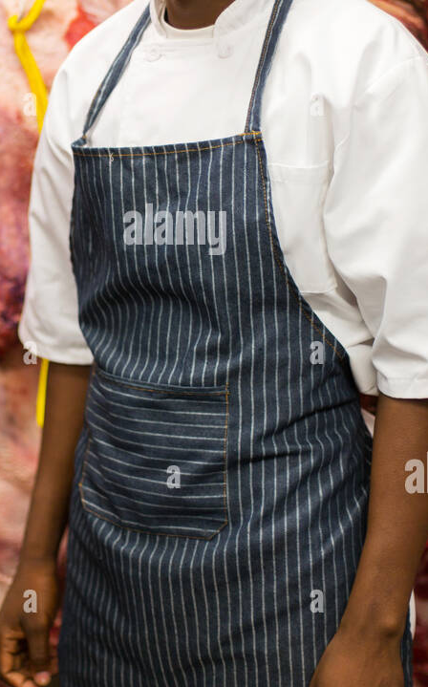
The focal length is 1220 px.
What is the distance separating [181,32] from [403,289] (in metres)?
0.45

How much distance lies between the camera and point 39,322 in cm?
173

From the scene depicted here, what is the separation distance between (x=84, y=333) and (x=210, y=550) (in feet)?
1.21

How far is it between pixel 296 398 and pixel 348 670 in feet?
0.99

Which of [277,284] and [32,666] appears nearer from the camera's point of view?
[277,284]

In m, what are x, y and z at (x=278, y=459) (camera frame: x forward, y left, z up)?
(1.41, -0.07, -0.13)

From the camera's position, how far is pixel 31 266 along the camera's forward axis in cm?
172

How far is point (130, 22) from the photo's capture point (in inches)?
64.6

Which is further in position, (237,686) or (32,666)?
(32,666)

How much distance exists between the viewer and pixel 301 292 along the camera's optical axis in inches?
55.6

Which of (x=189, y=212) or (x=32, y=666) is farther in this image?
(x=32, y=666)

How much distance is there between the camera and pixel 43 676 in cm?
178

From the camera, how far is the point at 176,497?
1446 mm

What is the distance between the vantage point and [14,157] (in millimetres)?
1862

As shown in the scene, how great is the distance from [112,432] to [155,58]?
48 cm

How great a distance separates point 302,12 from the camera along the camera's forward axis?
1.45 m

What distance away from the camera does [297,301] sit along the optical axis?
1.41 meters

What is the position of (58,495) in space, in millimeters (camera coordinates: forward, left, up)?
(1742, 221, -215)

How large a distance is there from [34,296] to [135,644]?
1.67 feet

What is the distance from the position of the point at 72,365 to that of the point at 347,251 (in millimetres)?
522

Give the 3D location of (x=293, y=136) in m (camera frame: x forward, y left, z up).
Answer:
(1.40, -0.09, 0.24)
